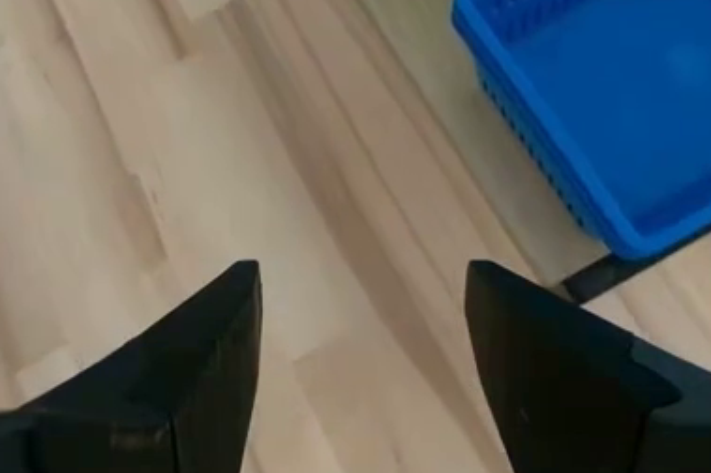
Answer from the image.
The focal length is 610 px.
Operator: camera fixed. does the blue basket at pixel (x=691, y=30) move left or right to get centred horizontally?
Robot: left
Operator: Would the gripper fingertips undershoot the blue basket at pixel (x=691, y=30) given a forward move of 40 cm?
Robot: No
